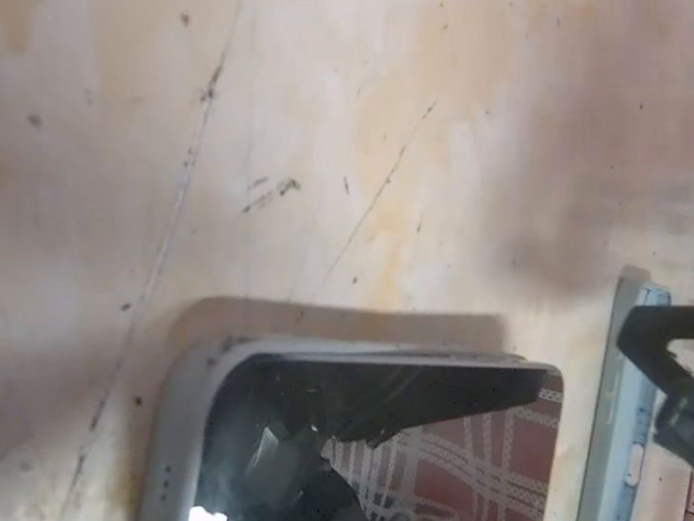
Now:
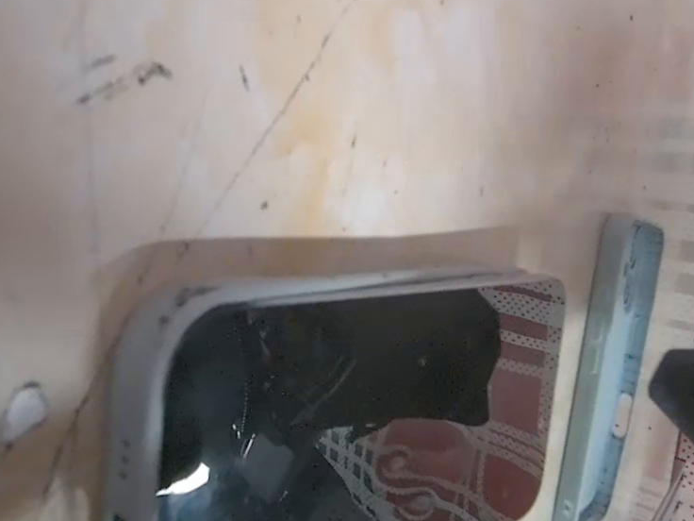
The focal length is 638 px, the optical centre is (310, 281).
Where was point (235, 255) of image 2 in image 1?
[333, 319]
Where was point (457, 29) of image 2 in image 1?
[498, 132]
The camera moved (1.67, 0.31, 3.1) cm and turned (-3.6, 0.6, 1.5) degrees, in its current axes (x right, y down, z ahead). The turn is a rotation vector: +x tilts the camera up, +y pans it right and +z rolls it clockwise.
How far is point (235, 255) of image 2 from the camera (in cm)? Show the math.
Same point in image 1: (333, 319)
Lens distortion: small
Without the rotation = (333, 319) rotated by (3.6, -0.6, -1.5) degrees = (327, 278)
Shift in x = 327 - 235 = 92 px
Pixels from centre = 327 - 310 = 17 px
Depth = (focal length * move right - pixels from centre * move ahead) / shift = (638 * 1.67 - 17 * 3.1) / 92 = (1065.46 - 52.7) / 92 = 1012.76 / 92 = 11.0 cm
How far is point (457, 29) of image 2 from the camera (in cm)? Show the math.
Same point in image 1: (498, 132)
Lens distortion: small, but non-square pixels can throw off triangulation
Depth ≈ 15.7 cm
